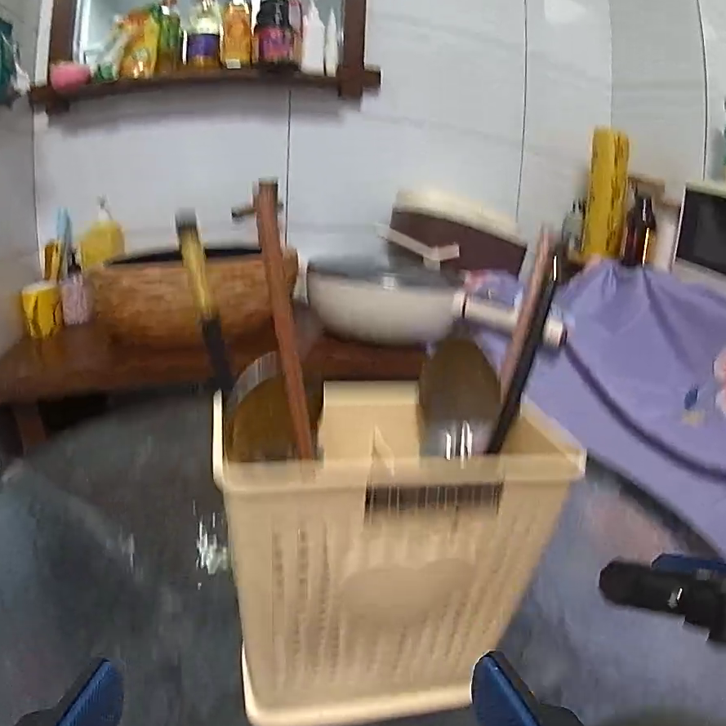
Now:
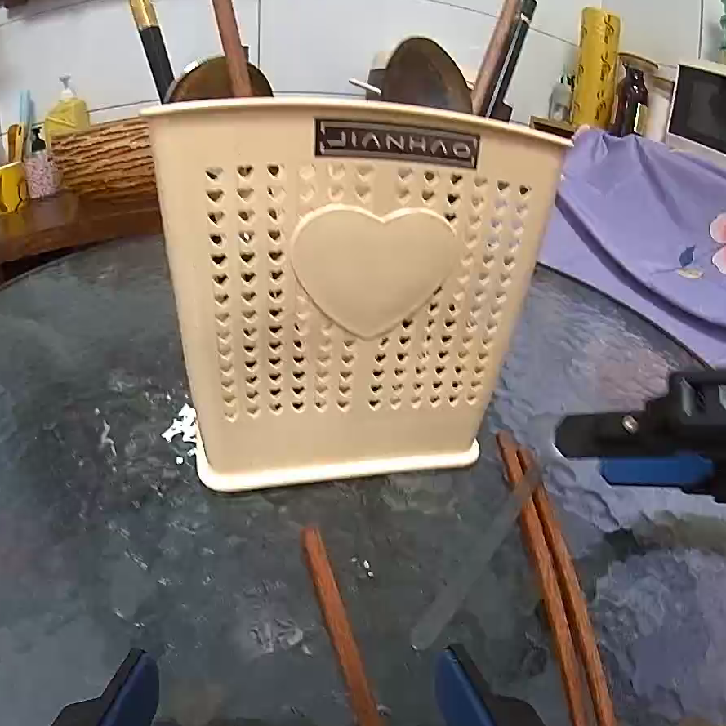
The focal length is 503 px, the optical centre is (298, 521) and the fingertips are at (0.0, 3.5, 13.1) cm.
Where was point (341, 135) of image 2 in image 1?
[387, 504]
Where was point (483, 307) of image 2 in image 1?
[491, 597]
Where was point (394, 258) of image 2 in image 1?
[421, 589]
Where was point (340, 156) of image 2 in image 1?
[384, 518]
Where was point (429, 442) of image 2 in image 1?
[441, 682]
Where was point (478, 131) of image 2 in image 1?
[501, 483]
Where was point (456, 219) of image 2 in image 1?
[475, 550]
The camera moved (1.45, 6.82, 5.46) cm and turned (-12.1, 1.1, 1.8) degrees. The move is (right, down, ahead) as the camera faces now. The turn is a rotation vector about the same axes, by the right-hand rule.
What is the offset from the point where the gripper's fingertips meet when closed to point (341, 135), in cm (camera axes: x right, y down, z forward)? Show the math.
Match in image 1: (387, 504)
Lens distortion: too large to triangulate
Estimated depth ≈ 11.3 cm
Right of the camera ≈ 1.2 cm
Down from the camera ≈ -11.1 cm
Offset = (right, down, depth) − fingertips = (1.2, -11.1, 11.3) − (0.0, 3.5, 13.1) = (1.2, -14.6, -1.8) cm
If I closed now, would that point be between the fingertips? no
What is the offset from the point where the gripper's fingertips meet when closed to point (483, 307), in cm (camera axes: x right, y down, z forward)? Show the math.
Match in image 1: (491, 597)
Lens distortion: too large to triangulate
Estimated depth ≈ 16.8 cm
Right of the camera ≈ 7.0 cm
Down from the camera ≈ -8.1 cm
Offset = (right, down, depth) − fingertips = (7.0, -8.1, 16.8) − (0.0, 3.5, 13.1) = (7.0, -11.6, 3.7) cm
If I closed now, would that point be between the fingertips? no
